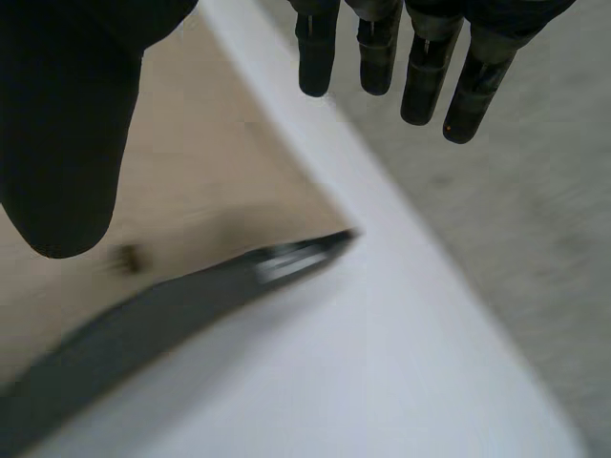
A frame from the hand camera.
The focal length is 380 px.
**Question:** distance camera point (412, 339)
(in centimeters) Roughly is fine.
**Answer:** 45 cm or so.

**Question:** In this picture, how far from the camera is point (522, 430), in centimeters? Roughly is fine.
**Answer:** About 49 cm from the camera.

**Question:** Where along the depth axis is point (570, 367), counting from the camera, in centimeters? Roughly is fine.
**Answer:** I'd say 55 cm.

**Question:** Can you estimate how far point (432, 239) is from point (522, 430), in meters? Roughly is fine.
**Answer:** About 0.29 m apart.

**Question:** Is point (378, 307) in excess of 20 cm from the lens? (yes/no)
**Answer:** yes

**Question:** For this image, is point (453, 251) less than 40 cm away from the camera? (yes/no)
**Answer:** no

